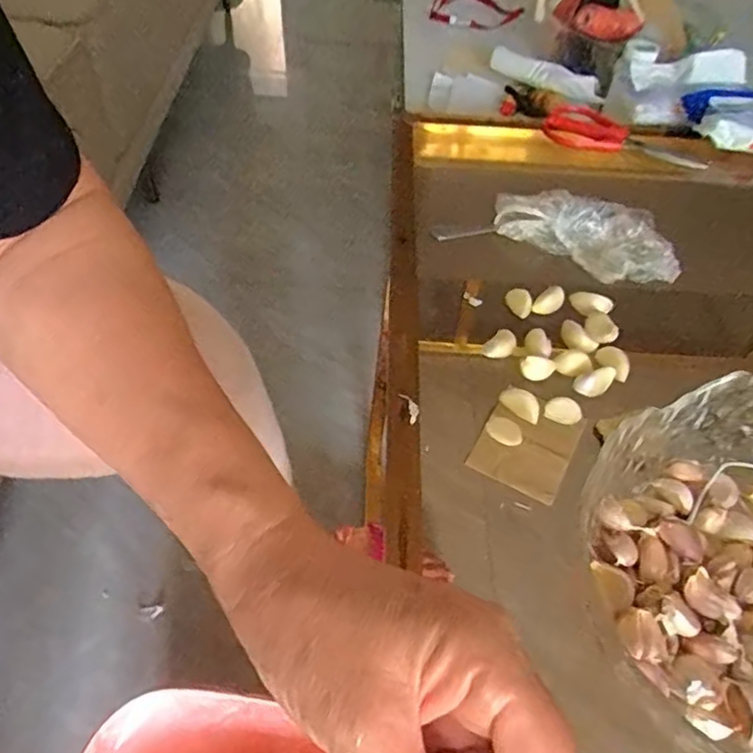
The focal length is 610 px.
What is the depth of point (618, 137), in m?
0.640
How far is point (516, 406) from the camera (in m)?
0.398
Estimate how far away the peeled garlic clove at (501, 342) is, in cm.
44.5
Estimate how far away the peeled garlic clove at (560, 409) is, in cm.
40.4
